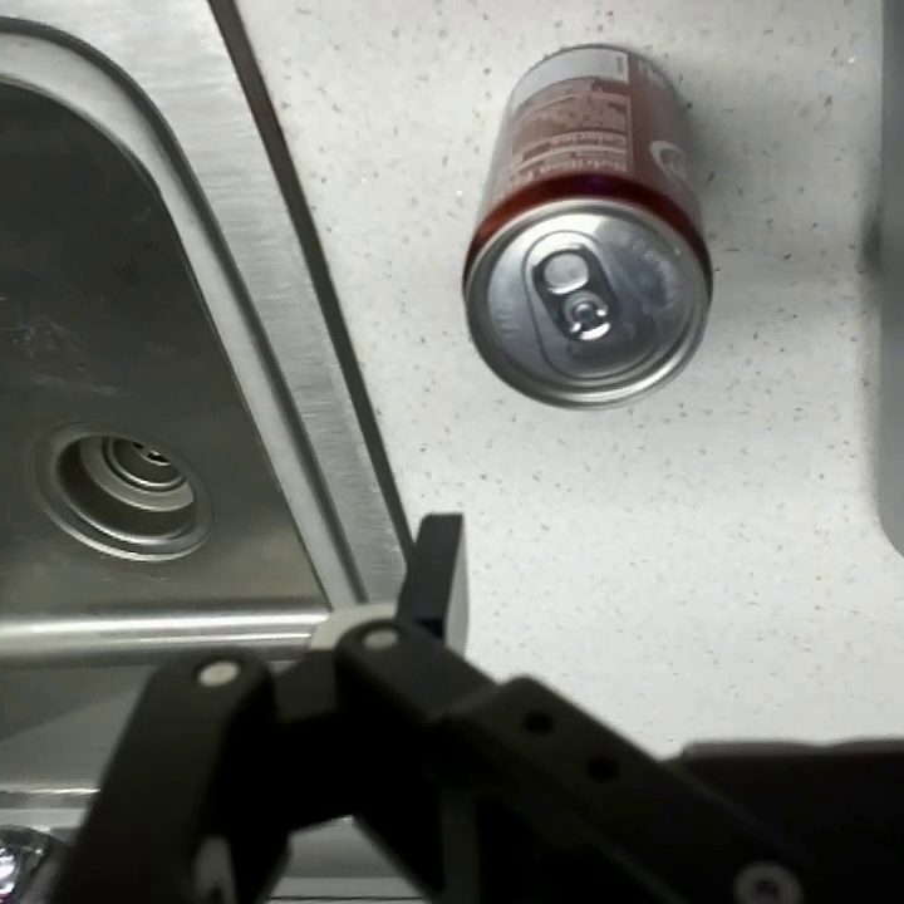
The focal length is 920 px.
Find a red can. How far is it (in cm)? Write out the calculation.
Location: (585, 259)
Edges: (477, 226), (699, 226)
Size in the image = 699 - 477 = 222 px
Physical size: about 4.8 cm
Depth = focal length * physical size / size in the image = 920 * 4.8 / 222 = 19.9 cm
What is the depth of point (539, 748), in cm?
8.6
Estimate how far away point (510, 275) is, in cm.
19.8
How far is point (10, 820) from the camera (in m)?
0.59
